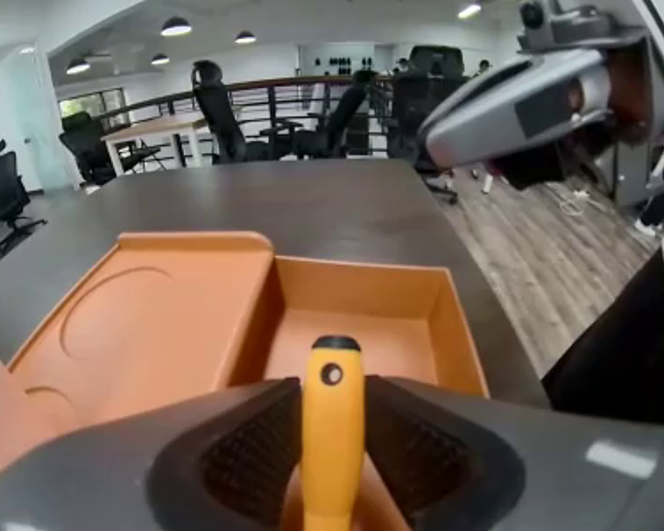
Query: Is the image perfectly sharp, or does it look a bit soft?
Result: A bit soft
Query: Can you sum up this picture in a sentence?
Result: My gripper is holding a yellow-handled object over an open orange box on a dark table, with an office in the background.
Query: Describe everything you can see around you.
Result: My black gripper fingers hold a yellow handle with a dark end and a hole in it, in front of an orange box with compartments on a dark table. Another piece of robotic equipment, grey and black, reaches in from the upper right. Behind the table are black office chairs, a light wooden table, a railing and hanging ceiling lamps.
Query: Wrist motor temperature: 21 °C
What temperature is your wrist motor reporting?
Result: 21 °C
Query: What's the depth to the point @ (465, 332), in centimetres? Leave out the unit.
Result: 14.2
